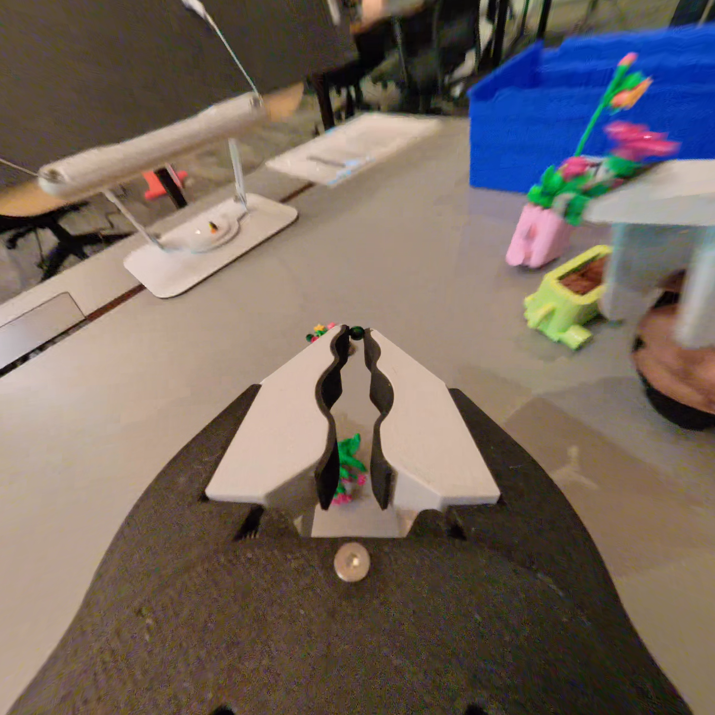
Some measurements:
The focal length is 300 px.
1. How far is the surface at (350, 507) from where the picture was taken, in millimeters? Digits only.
188
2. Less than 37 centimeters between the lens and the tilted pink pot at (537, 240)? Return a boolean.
true
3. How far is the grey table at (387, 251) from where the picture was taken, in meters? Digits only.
0.348
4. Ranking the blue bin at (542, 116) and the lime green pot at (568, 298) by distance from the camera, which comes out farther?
blue bin
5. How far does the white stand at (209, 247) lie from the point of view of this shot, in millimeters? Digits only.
408
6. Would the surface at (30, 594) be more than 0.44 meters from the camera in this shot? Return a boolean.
false
